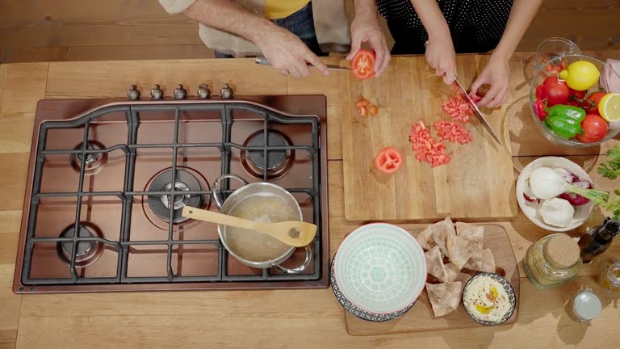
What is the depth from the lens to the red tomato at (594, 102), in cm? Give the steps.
Opposite edges: (606, 93), (587, 114)
Actual size parallel to the image plane ≈ 7.3 cm
Apparent size = √((606 - 587)² + (114 - 93)²) = 28 px
Focal length ≈ 440 px
Distance = focal length · actual size / apparent size = 440 · 7.3 / 28 = 114.7 cm
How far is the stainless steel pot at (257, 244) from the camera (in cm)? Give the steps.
Opposite edges: (223, 246), (309, 246)
Actual size parallel to the image plane ≈ 20.5 cm
Apparent size = 309 - 223 = 86 px
Distance = focal length · actual size / apparent size = 440 · 20.5 / 86 = 104.9 cm
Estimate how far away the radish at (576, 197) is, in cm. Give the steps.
Opposite edges: (559, 196), (592, 185)
Actual size parallel to the image plane ≈ 8.6 cm
Apparent size = √((592 - 559)² + (196 - 185)²) = 35 px
Distance = focal length · actual size / apparent size = 440 · 8.6 / 35 = 108.1 cm
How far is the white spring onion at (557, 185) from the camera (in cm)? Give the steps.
Opposite edges: (530, 192), (607, 192)
Actual size parallel to the image plane ≈ 19.0 cm
Apparent size = 607 - 530 = 77 px
Distance = focal length · actual size / apparent size = 440 · 19.0 / 77 = 108.6 cm
